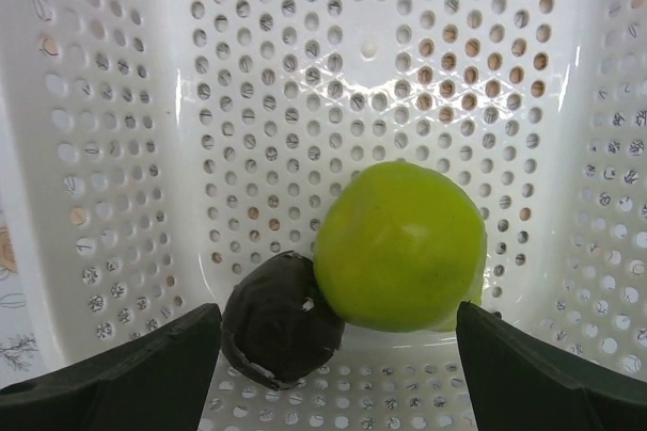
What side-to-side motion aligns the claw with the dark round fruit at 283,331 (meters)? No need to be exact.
Left 0.02 meters.
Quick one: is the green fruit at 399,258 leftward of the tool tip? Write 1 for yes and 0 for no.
0
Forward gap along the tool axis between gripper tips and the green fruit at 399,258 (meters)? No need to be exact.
0.02 meters.
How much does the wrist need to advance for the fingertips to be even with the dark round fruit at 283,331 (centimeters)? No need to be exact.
1 centimeter.
